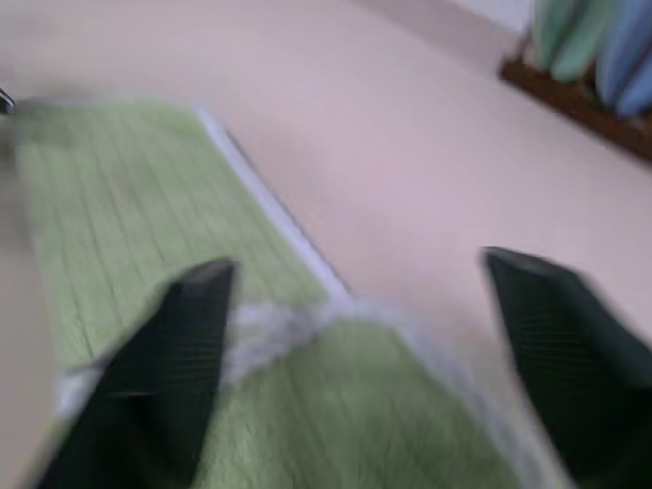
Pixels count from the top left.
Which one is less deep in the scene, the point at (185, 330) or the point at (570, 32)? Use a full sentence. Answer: Looking at the point at (185, 330) and the point at (570, 32), the camera sits closer to the point at (185, 330).
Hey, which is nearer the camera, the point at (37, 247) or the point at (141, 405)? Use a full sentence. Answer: Depth-wise, of the point at (37, 247) and the point at (141, 405), the nearer is the point at (141, 405).
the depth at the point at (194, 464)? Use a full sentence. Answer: The point at (194, 464) sits 7.1 cm from the camera.
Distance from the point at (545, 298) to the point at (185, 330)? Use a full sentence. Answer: Going straight from the point at (185, 330) to the point at (545, 298) covers 6.6 cm.
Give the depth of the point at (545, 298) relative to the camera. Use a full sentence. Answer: The camera sees the point at (545, 298) at a depth of 7.7 cm.
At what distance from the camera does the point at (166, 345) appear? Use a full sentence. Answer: In this image, the depth of the point at (166, 345) is roughly 6.5 cm.
